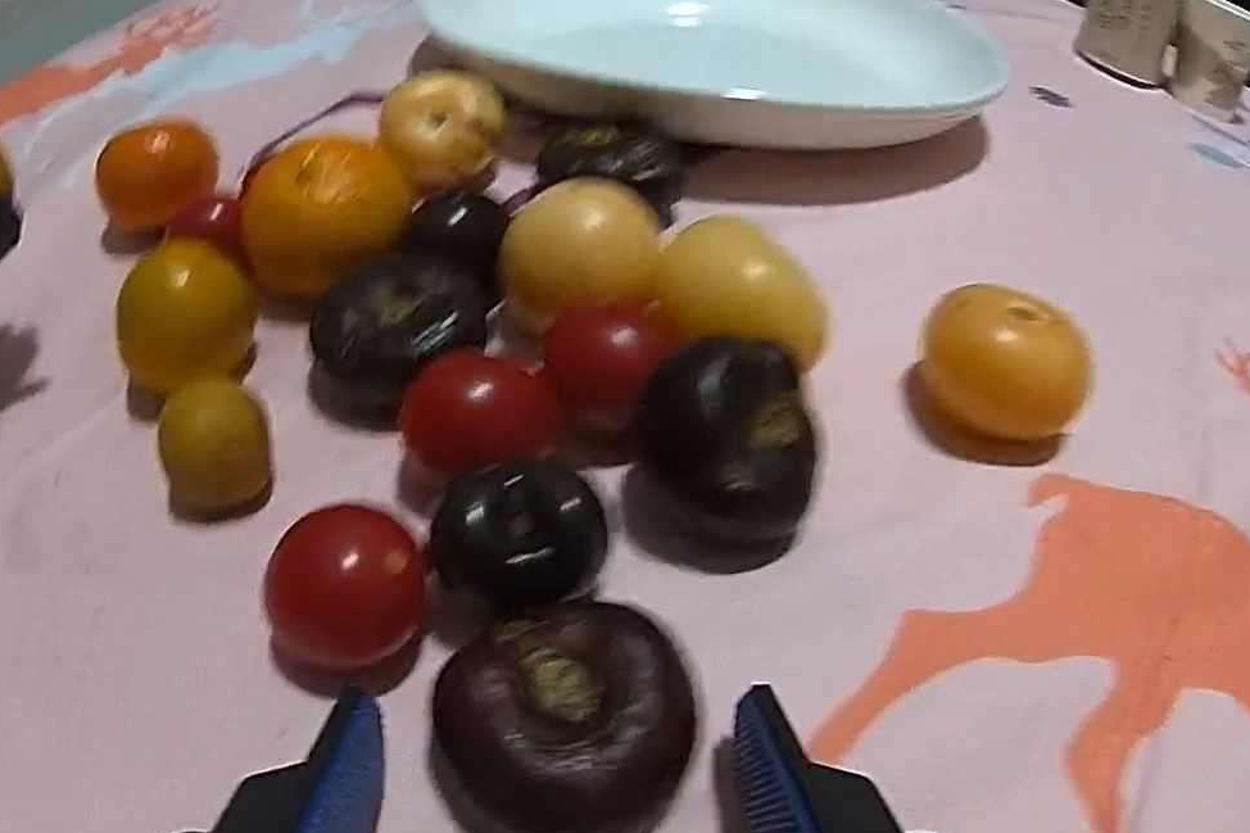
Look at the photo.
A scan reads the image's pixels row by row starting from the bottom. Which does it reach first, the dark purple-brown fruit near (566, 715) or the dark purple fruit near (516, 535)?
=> the dark purple-brown fruit
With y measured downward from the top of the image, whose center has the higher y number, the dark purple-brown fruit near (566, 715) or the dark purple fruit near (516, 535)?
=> the dark purple-brown fruit
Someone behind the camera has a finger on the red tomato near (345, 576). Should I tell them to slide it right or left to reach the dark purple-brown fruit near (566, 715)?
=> right
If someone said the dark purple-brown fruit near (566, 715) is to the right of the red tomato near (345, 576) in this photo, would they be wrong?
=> no
